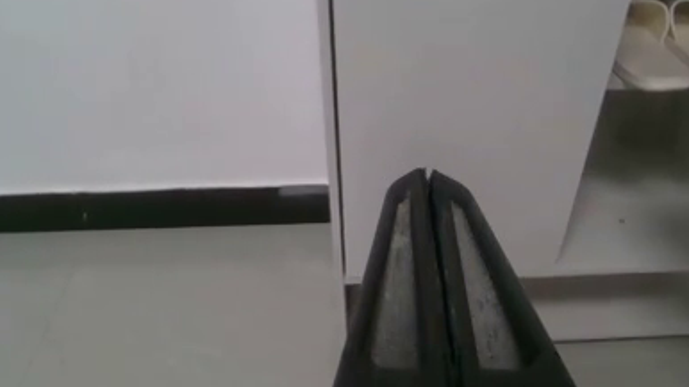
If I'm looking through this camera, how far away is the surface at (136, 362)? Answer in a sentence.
That's 72 cm.
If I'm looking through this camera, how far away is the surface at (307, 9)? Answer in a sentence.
That's 69 cm.
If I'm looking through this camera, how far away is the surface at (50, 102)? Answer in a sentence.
That's 78 cm.
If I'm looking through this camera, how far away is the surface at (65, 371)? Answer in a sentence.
That's 71 cm.
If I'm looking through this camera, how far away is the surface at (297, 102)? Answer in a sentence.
That's 78 cm.
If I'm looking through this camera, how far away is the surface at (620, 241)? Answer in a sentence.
That's 67 cm.
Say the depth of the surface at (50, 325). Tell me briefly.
77 cm or so.
